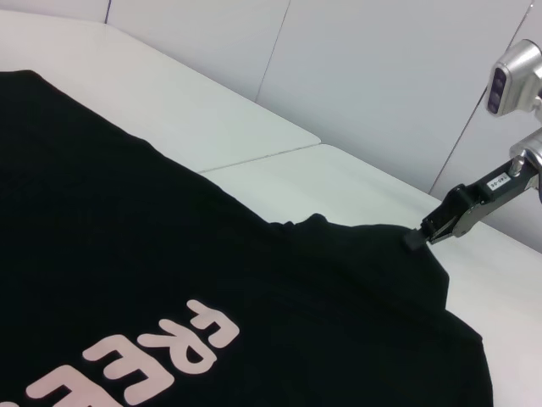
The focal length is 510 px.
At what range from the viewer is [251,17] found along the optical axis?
0.921m

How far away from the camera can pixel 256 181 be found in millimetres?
631

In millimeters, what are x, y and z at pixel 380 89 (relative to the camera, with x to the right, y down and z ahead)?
(190, -192, 851)

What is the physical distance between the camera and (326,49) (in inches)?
34.50

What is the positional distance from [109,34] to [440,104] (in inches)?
24.25

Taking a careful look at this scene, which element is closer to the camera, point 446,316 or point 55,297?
point 55,297

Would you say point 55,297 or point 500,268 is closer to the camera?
point 55,297

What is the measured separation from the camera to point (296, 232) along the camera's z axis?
1.724ft

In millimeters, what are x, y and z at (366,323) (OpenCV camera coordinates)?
(84, 98, 433)

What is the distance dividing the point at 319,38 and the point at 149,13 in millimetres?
352

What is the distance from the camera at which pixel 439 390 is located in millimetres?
391

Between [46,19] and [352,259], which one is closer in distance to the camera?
[352,259]

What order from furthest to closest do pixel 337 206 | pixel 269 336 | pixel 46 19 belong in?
pixel 46 19, pixel 337 206, pixel 269 336

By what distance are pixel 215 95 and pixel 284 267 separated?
0.501 metres

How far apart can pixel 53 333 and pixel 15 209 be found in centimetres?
13.9

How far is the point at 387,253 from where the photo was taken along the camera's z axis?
0.540m

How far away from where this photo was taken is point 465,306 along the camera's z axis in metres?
0.539

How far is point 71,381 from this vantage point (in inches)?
11.31

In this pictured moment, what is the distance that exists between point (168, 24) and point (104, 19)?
5.53 inches

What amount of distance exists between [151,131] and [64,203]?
235mm

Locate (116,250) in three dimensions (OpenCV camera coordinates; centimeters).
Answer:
(-11.6, 3.5, 40.5)

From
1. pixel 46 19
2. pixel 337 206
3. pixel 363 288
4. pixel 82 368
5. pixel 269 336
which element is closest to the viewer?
pixel 82 368

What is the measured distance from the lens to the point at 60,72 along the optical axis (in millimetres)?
714
